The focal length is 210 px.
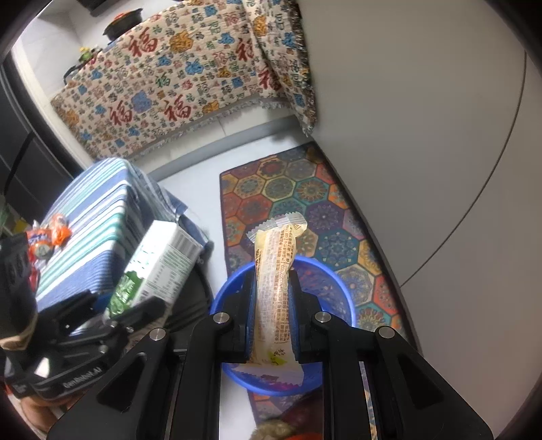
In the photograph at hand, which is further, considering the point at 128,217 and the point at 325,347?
the point at 128,217

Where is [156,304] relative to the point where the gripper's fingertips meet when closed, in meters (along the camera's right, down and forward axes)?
(-0.085, 0.023, 0.002)

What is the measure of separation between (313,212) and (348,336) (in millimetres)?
684

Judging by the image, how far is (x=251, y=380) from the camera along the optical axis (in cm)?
28.2

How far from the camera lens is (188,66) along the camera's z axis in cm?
61.1

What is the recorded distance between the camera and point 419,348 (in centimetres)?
35.3

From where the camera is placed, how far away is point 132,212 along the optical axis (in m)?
0.299

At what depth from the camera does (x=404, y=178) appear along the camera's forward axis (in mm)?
303

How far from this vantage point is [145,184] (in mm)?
409

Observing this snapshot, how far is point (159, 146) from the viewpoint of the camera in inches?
35.14

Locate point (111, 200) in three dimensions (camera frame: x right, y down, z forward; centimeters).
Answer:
(-26.3, -4.0, 27.6)

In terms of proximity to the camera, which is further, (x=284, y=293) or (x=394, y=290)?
(x=394, y=290)

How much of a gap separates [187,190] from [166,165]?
0.221 m

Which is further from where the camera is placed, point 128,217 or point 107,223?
point 128,217

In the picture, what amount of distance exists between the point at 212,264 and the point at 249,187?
0.356 m

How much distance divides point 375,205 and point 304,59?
451 millimetres

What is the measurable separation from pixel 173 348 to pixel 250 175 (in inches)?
35.11

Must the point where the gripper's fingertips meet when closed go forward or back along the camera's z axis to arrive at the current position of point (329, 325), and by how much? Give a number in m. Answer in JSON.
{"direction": "back", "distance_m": 0.058}

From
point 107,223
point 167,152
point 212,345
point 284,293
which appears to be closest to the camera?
point 212,345

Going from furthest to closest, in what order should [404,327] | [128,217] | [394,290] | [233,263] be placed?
[233,263]
[394,290]
[404,327]
[128,217]

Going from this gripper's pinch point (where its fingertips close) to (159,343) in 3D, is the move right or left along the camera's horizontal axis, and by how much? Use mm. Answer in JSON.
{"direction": "left", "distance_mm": 41}

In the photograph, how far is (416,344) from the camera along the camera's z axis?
0.374 metres

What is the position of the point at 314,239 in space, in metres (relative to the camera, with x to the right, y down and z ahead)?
(0.147, 0.052, 0.677)

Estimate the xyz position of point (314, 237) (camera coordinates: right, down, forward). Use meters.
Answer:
(0.148, 0.044, 0.680)

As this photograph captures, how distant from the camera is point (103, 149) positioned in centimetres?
76.7

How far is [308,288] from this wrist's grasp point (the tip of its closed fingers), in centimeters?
36.8

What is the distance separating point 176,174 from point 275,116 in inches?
24.74
